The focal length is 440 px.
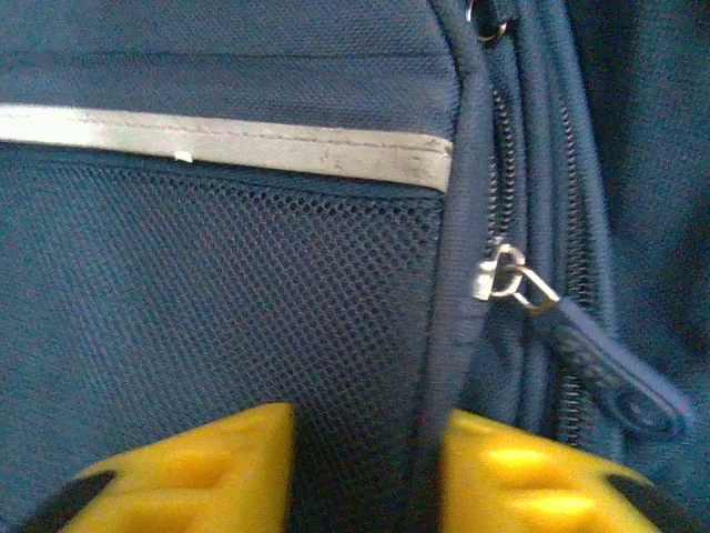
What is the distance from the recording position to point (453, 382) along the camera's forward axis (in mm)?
83

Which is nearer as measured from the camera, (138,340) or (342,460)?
(342,460)

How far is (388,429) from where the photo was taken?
8.5cm

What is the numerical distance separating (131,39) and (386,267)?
0.099m

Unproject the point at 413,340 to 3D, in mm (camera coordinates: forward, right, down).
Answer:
(85, 12, 14)

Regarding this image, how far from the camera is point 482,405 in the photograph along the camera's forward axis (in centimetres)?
9.3

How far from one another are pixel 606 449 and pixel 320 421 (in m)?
0.057

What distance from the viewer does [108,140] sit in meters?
0.119

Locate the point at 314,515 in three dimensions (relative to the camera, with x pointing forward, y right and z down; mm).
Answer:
(97, -9, 55)

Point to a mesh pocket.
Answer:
(222, 333)

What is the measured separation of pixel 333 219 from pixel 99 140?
76 mm

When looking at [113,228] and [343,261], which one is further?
[113,228]

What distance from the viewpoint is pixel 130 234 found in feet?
0.382

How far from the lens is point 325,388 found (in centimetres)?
9.1

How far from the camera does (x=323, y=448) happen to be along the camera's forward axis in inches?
3.58

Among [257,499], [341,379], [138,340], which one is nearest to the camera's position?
[257,499]

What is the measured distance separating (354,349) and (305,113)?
5.1 centimetres

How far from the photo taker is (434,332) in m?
0.083
